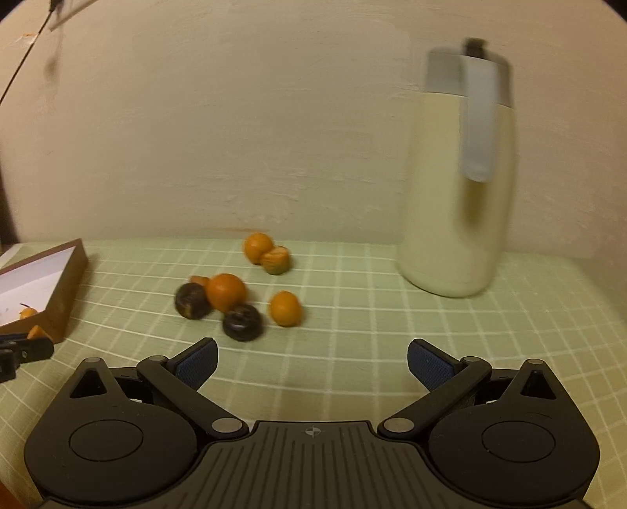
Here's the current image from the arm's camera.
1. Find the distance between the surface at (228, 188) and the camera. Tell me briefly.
About 0.416 m from the camera.
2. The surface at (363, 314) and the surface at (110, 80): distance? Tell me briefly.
It comes to 0.526 m.
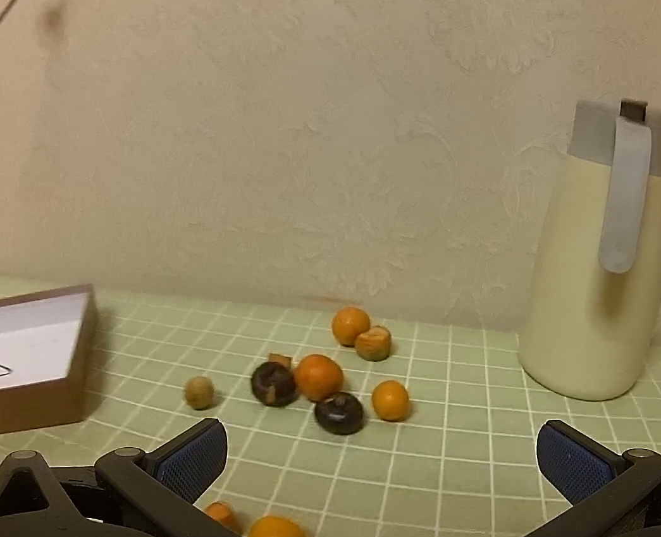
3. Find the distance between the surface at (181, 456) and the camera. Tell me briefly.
About 0.102 m from the camera.
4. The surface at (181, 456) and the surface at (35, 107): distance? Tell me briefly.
It comes to 0.683 m.
